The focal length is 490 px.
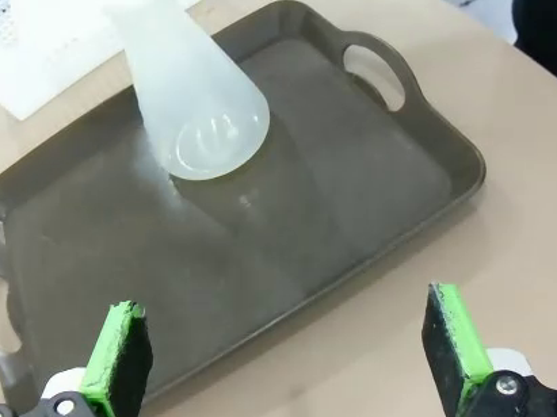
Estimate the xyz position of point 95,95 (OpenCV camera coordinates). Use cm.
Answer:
(-20.0, -12.3, 50.4)

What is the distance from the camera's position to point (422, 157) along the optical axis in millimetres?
357

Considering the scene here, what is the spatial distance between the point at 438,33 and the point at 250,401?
1.165 feet

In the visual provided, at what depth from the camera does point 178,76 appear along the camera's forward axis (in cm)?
31.9

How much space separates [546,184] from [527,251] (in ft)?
0.185

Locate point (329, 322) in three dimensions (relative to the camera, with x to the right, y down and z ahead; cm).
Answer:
(3.4, 7.5, 31.7)

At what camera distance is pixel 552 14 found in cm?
38.6

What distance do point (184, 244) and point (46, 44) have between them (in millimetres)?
285

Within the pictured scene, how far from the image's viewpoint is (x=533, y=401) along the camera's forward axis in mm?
87

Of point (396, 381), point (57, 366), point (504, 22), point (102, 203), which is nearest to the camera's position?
point (396, 381)

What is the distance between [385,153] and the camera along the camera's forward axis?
0.367 metres

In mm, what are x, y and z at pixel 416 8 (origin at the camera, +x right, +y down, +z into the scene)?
(137, -197, 447)

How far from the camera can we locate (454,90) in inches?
15.20

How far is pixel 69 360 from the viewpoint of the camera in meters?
0.345

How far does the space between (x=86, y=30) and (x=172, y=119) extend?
0.234m

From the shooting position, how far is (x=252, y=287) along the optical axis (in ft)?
1.114

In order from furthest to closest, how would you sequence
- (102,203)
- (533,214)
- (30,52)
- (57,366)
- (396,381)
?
(30,52) > (102,203) > (57,366) > (533,214) > (396,381)

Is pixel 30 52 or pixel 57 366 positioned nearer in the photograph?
pixel 57 366

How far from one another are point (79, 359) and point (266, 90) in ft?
0.910

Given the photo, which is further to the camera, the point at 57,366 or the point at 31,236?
the point at 31,236

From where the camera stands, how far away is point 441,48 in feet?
1.359

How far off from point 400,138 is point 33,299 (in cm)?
33.3
